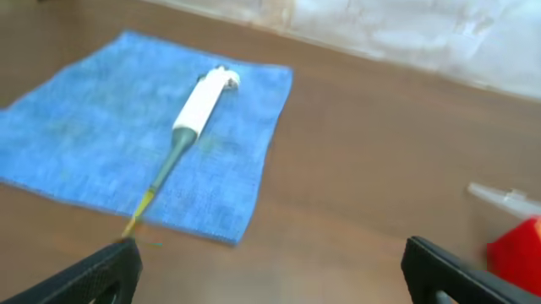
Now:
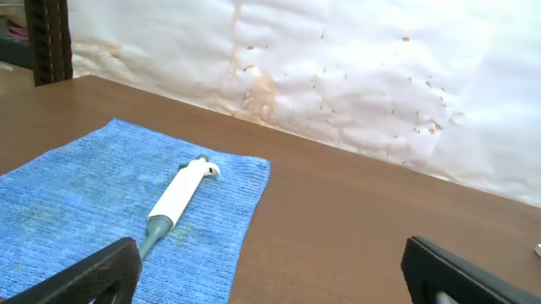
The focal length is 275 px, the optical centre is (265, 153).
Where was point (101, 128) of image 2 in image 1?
[113, 41]
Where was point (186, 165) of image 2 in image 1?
[205, 76]
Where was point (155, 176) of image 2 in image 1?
[174, 88]
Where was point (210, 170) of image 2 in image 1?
[230, 81]
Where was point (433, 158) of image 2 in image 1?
[474, 61]
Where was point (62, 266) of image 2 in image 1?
[101, 175]
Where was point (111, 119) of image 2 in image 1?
[121, 31]
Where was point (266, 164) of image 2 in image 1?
[288, 73]
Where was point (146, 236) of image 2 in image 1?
[173, 146]
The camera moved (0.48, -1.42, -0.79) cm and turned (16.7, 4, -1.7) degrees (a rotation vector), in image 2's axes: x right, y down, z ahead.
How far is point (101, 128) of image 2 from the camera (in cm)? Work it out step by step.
Match in image 1: (113, 41)
Lens distortion: small
With the camera's turn undone = (113, 41) rotated by (-16.7, -4, 1.7) degrees = (102, 120)
Shift in y = 120 - 128 = -8 px, too small to triangulate
Estimated depth: about 45.8 cm
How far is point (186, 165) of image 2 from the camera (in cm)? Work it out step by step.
Match in image 1: (205, 76)
Lens distortion: small
With the camera's turn undone = (205, 76) rotated by (-16.7, -4, 1.7) degrees = (188, 156)
Shift in y = 156 - 165 = -9 px, too small to triangulate
Estimated depth: about 39.4 cm
